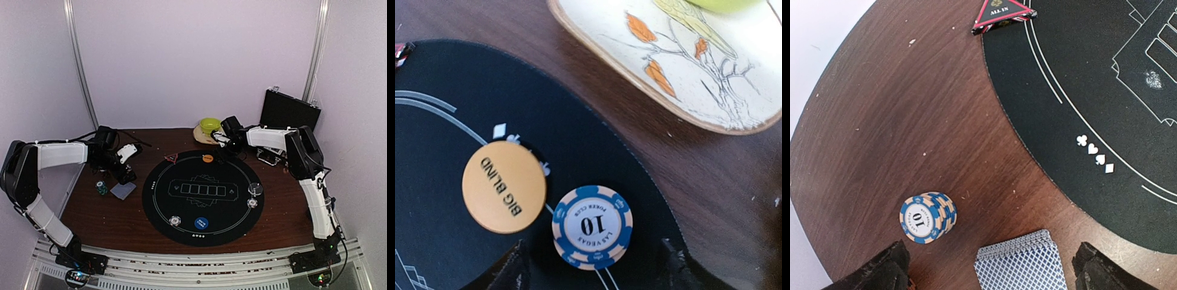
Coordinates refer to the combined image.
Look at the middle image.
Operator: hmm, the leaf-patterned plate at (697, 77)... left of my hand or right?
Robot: Right, that's it.
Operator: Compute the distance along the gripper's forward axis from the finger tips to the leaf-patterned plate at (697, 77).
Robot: 2.1 in ahead.
